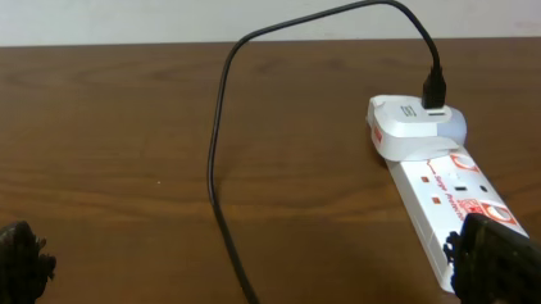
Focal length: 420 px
Question: How big is the sideways gap from the hand to the white adapter at pixel (417,134), and which way? Give it in cm.
Answer: For the white adapter at pixel (417,134): 13.6cm to the right.

Question: Please estimate how far the white adapter at pixel (417,134) lies ahead of the gripper tips along its pointing axis. Give it in cm.
Answer: Around 21.1cm forward.

